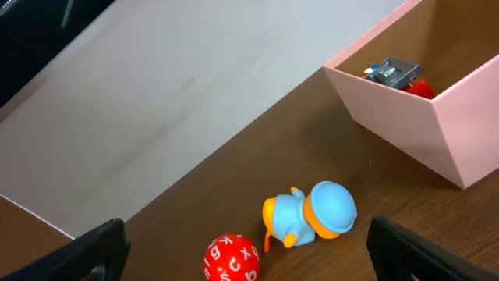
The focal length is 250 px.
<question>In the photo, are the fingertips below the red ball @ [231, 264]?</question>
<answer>no</answer>
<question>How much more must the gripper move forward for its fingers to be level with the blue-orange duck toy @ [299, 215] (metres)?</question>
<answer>approx. 0.142 m</answer>
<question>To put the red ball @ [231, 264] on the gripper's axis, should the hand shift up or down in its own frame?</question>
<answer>down</answer>
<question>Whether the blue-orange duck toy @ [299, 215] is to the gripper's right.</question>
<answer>yes</answer>
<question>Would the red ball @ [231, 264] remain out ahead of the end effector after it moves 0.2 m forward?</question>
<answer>no</answer>
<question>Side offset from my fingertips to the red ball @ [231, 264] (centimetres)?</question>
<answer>1.9 cm to the left</answer>
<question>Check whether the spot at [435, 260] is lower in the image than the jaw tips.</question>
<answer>yes</answer>
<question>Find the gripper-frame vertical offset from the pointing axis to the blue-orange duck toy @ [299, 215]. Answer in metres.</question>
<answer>0.123 m down</answer>
